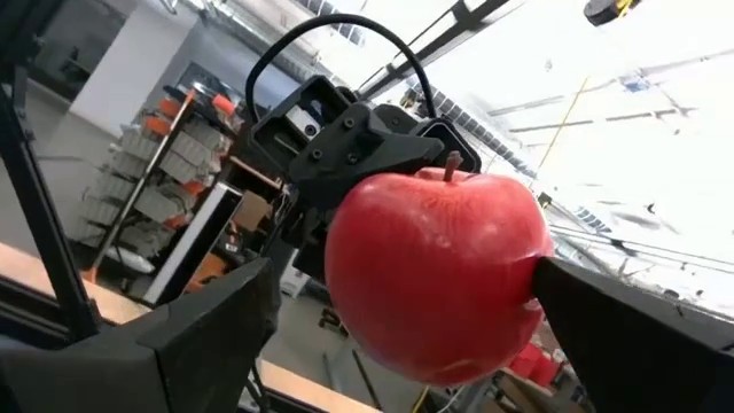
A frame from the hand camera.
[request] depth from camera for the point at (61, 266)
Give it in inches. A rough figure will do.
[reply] 16 in
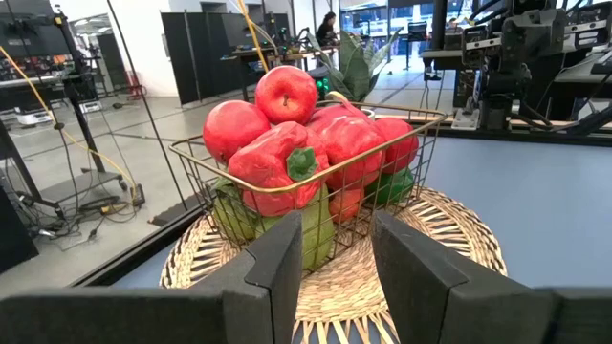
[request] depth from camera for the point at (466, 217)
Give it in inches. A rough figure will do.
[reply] 15 in
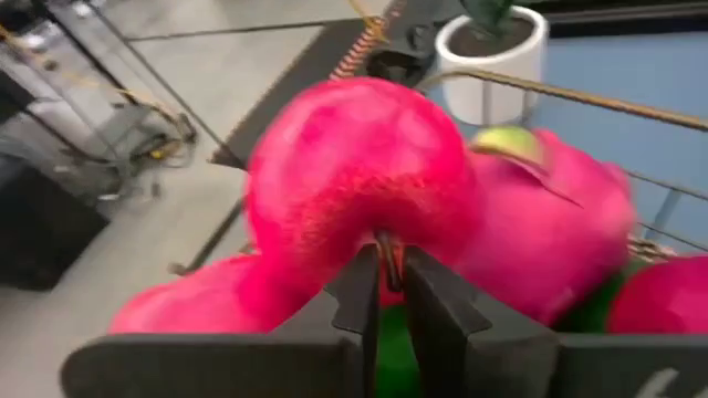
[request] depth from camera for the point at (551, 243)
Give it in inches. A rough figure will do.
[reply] 5 in
